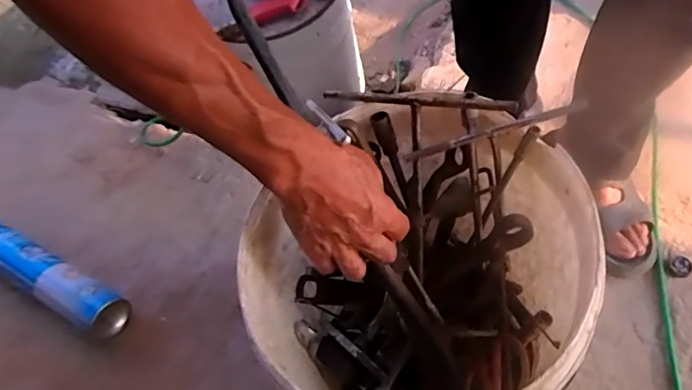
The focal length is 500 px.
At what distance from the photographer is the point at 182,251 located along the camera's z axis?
89.5cm

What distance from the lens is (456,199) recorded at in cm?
56.0

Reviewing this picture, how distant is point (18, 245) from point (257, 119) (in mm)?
756

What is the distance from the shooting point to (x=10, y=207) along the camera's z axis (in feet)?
3.36

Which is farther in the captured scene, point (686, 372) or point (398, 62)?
point (398, 62)

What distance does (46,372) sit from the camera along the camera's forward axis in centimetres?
83.6

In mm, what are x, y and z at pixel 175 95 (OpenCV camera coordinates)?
(-101, -60, 310)

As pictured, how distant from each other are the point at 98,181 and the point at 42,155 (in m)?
0.16

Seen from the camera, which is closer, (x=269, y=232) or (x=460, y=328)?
(x=269, y=232)

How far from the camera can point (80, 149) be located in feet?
3.61

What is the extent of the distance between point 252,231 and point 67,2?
0.821ft

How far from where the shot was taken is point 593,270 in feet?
1.25

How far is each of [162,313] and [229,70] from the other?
62.5cm

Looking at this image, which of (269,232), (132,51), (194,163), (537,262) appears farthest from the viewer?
(194,163)

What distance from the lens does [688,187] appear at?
30.78 inches

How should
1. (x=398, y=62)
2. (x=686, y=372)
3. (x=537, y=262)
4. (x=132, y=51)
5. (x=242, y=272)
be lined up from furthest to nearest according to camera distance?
(x=398, y=62)
(x=686, y=372)
(x=537, y=262)
(x=242, y=272)
(x=132, y=51)

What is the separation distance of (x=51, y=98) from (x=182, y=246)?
2.022 feet

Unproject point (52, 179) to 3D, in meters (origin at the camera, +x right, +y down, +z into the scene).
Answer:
(-0.577, -0.032, 1.059)

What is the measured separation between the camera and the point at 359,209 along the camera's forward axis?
1.351ft

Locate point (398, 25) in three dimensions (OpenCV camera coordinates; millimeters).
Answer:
(144, -462, 1327)

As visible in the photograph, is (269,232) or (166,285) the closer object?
(269,232)

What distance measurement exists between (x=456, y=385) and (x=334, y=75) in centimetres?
61.8

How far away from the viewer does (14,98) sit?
1.24m
